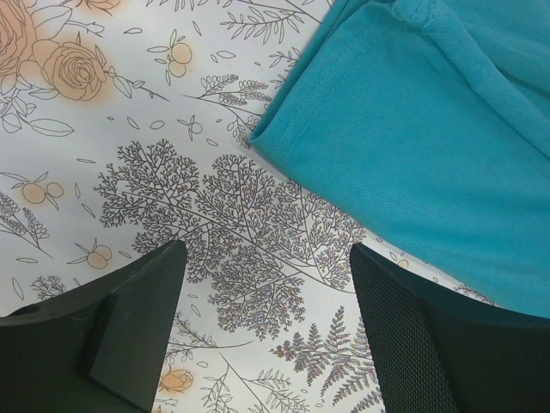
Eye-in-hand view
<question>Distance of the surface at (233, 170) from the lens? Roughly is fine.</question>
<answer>18 centimeters</answer>
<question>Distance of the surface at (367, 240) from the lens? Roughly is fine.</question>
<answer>20 centimeters</answer>
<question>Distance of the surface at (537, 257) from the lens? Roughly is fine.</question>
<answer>21 centimeters</answer>
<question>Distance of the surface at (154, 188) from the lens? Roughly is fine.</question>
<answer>18 centimeters</answer>
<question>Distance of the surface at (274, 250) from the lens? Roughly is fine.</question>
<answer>20 centimeters</answer>
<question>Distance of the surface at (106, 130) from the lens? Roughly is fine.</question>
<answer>17 centimeters</answer>
